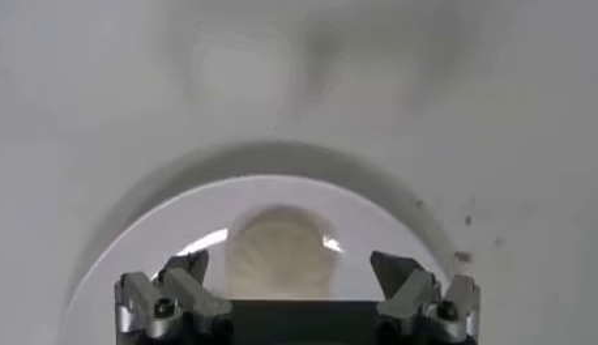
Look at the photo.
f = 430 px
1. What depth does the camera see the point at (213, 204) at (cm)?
about 31.5 cm
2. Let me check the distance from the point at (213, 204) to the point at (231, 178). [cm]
about 3.0 cm
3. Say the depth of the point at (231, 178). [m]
about 0.336 m
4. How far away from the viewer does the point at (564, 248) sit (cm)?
about 37.6 cm
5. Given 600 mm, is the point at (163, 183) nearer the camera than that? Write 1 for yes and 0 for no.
1
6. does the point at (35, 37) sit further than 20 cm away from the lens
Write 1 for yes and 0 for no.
1
